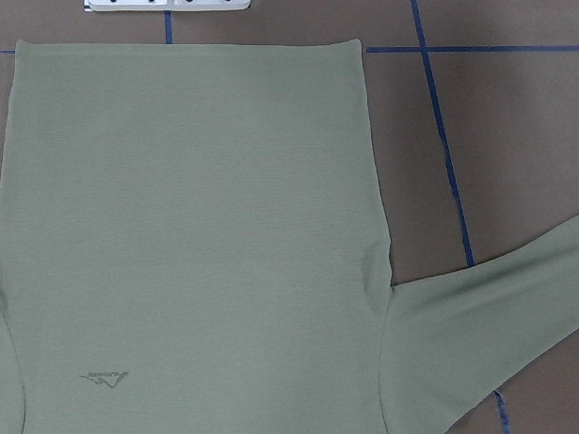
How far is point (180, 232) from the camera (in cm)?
86.5
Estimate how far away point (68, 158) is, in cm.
91.3
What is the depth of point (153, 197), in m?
0.889
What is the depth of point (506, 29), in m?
1.057
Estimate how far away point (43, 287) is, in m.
0.832
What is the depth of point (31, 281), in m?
0.835
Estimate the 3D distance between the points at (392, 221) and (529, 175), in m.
0.227
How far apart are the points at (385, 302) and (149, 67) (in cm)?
48.6
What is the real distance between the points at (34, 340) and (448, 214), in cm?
57.7
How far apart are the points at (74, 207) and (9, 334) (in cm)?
18.8
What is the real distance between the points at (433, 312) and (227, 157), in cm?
34.3
